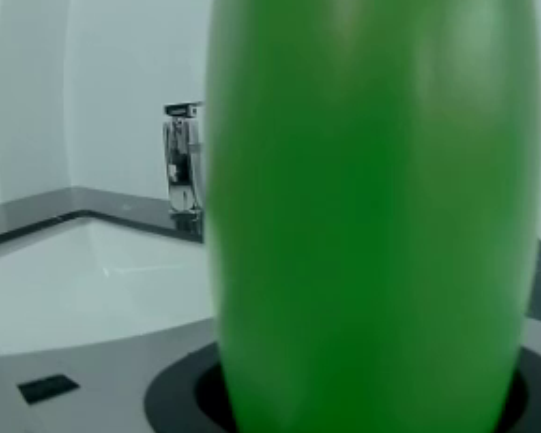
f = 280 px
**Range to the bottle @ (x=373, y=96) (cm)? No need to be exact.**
about 3 cm

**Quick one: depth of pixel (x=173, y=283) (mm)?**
about 305 mm

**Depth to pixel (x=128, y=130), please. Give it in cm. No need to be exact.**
about 58 cm

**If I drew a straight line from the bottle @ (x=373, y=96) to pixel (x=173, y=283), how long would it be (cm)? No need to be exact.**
about 31 cm

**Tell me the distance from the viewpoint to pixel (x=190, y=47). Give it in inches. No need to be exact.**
about 18 in

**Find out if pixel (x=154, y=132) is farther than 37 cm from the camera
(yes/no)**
yes

